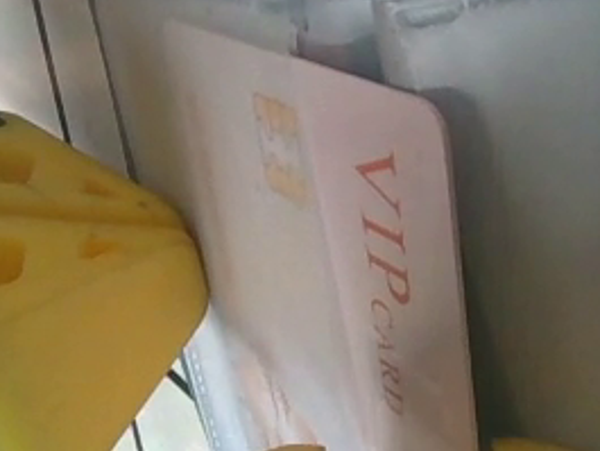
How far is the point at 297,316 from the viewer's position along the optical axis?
0.373 feet

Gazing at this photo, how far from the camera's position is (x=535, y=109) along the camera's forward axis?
2.92 inches

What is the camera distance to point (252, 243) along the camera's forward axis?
0.119 meters

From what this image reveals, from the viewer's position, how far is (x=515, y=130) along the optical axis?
76 mm

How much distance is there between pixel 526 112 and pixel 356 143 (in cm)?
1.9

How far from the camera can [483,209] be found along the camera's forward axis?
0.083 meters

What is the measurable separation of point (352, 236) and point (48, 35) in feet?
0.352

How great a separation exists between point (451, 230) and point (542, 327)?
1.3 cm

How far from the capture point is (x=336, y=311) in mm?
104

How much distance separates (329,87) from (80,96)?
0.099m

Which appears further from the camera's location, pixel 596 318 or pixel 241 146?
pixel 241 146

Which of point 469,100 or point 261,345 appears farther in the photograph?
point 261,345

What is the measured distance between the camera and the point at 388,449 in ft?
0.343

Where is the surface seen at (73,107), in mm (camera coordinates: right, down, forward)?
(-45, -24, 182)

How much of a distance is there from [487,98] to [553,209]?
11 mm

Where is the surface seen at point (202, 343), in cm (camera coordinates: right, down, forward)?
(-1.6, 1.9, 15.4)

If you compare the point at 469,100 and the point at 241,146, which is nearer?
the point at 469,100

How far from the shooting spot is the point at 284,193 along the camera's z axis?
0.346 feet

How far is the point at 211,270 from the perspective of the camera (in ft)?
0.447

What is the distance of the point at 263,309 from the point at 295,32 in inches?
1.73

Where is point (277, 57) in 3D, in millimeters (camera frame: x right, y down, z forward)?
(-2, -18, 96)
